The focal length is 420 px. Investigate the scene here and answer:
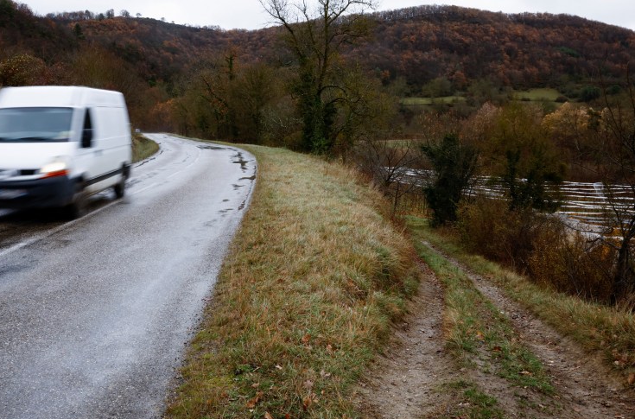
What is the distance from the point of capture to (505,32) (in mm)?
72744

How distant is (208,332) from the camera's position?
4.38 m

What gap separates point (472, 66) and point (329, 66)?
46263 millimetres

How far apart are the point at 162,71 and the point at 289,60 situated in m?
52.7

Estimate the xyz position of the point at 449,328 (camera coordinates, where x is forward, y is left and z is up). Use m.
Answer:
(5.74, -1.70, -1.54)

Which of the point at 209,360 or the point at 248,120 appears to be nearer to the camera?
the point at 209,360

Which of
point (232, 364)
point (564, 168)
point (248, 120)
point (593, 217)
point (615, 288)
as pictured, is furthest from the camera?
point (248, 120)

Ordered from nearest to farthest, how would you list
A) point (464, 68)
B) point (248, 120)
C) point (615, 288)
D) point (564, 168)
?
point (615, 288)
point (564, 168)
point (248, 120)
point (464, 68)

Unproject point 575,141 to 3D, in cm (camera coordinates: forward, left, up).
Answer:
(851, -493, 133)

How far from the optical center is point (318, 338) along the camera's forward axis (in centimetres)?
443

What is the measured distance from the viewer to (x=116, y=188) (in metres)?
10.7

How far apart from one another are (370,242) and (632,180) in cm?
527

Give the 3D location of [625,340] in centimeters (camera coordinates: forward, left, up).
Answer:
(503, -337, -143)

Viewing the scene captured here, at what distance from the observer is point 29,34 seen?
4915cm

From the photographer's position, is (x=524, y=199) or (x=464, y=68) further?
(x=464, y=68)

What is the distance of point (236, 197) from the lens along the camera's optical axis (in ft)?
38.3

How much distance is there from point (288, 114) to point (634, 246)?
95.4ft

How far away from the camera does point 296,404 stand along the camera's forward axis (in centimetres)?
342

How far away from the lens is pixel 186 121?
57.3 m

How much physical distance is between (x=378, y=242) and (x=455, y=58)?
69.1 metres

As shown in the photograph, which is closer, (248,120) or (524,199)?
(524,199)

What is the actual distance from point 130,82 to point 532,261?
32.8 metres

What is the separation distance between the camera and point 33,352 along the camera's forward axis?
12.4 feet
